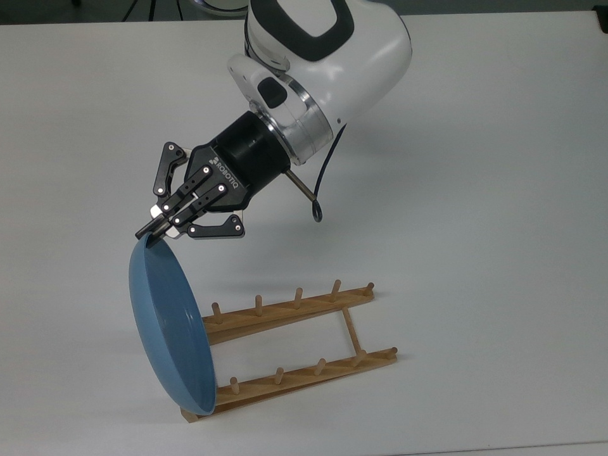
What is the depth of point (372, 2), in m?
0.597
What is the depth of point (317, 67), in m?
0.578
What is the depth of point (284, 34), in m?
0.571
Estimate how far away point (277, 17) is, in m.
0.565
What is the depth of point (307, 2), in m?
0.560
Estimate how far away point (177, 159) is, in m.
0.594
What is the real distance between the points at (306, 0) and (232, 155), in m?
0.170
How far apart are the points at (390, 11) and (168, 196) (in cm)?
30.2
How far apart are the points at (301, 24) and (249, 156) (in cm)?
13.9
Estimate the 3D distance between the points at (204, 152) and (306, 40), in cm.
15.4
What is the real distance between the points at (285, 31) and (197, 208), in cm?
20.0
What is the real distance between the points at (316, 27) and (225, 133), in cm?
13.9
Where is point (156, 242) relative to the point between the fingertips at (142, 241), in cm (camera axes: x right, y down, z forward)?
1.5, 0.0, -0.7
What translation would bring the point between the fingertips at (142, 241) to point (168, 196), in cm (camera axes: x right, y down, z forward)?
2.7, -4.8, -0.1
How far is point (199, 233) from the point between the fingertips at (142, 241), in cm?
6.2
